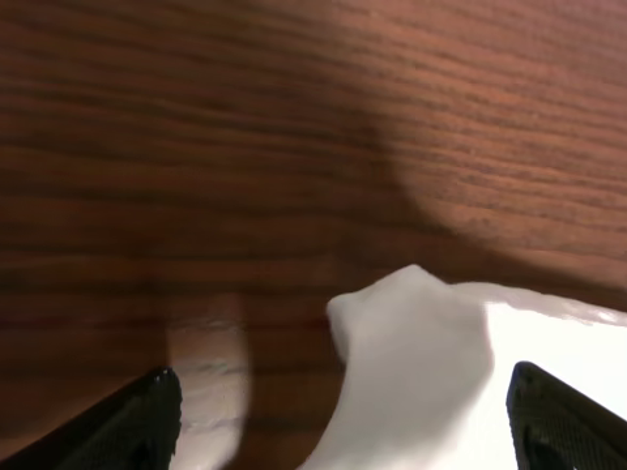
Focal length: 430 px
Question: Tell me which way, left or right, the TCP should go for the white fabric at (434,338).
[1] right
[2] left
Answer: 1

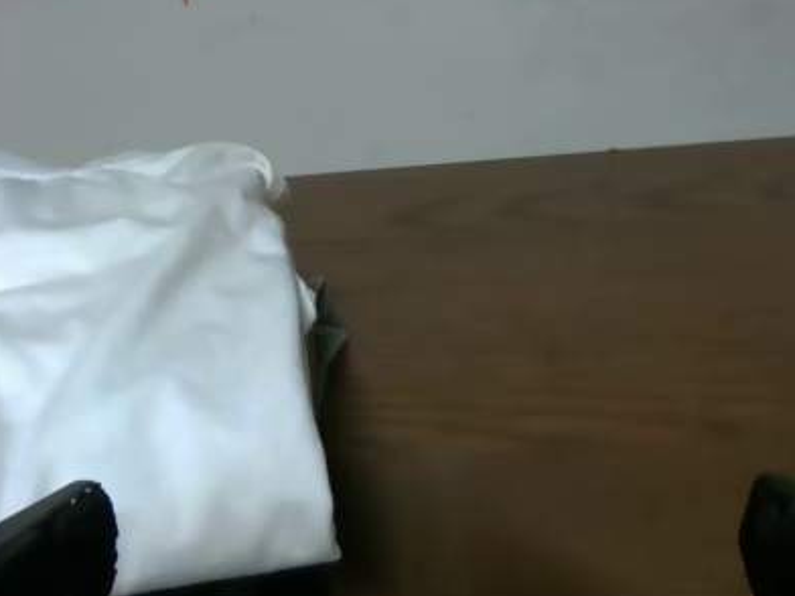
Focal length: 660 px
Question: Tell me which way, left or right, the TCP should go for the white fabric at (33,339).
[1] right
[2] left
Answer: 2

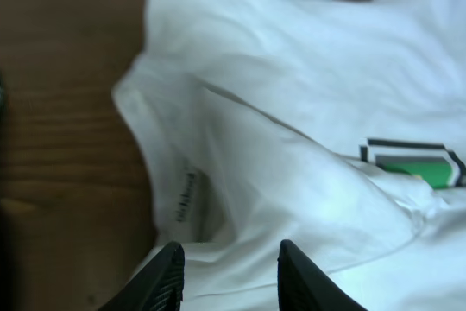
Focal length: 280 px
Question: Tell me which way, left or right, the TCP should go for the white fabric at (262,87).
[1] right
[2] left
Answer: 1

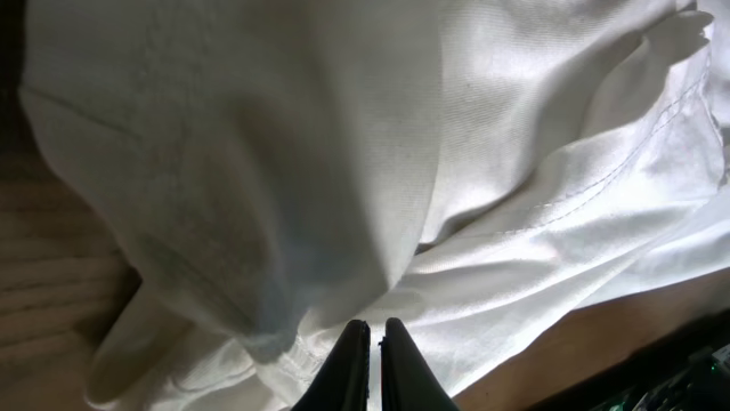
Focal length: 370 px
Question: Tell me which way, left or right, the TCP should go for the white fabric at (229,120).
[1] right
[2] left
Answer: 2

